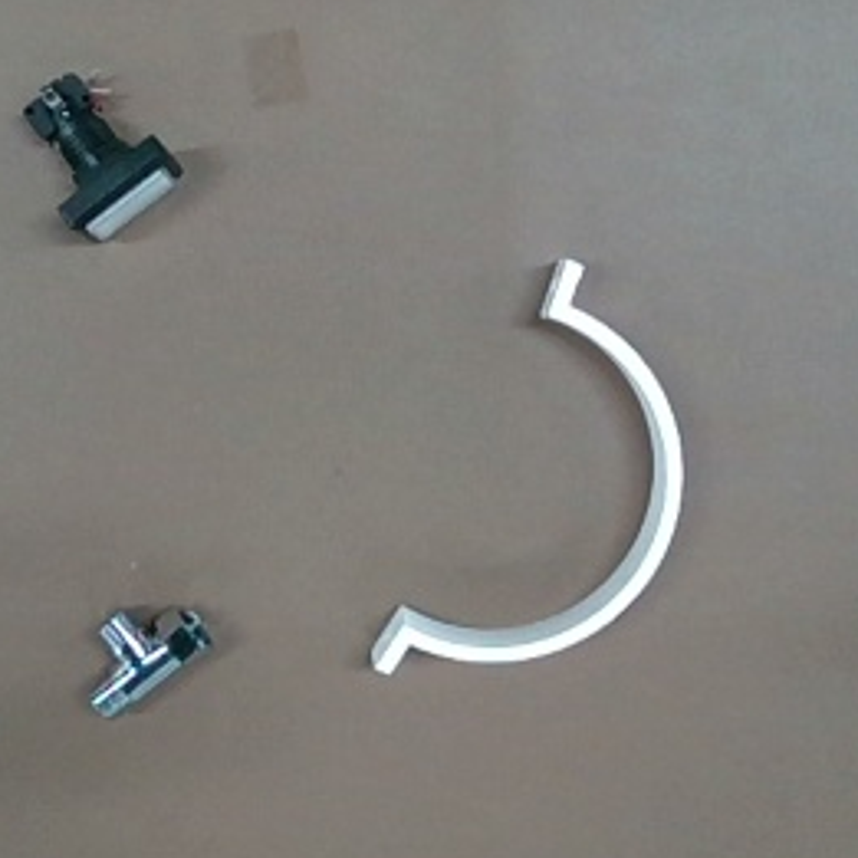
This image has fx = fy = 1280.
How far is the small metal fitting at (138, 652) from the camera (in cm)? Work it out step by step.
Real size ≈ 3.6 cm
Opposite edges: (112, 616), (161, 683)
Size in pixels = √((161 − 112)² + (683 − 616)²) = 83 px
Distance = focal length × real size ÷ size in pixels = 1280 × 3.6 ÷ 83 = 55.5 cm
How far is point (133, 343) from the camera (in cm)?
55.1
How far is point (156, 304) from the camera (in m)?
0.549
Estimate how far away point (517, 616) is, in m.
0.567
